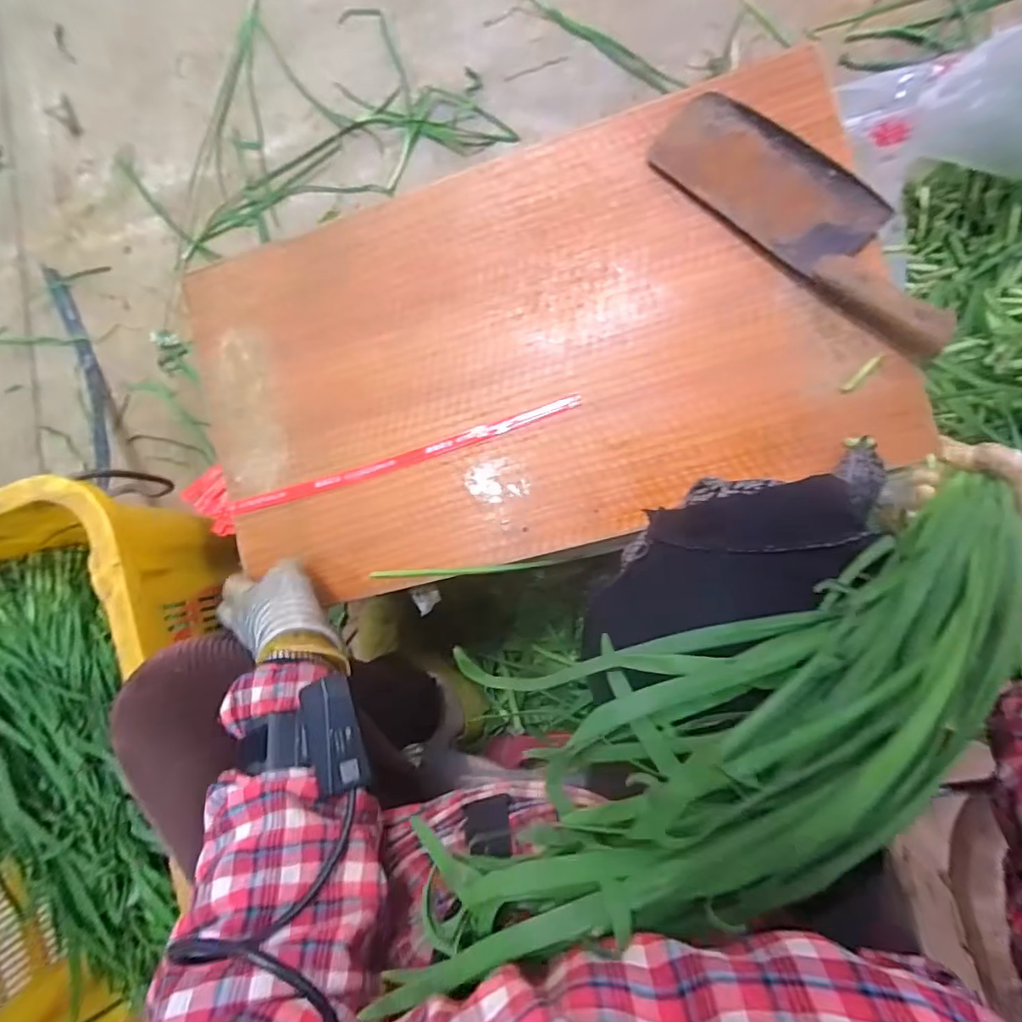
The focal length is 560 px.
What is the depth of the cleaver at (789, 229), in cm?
44.0
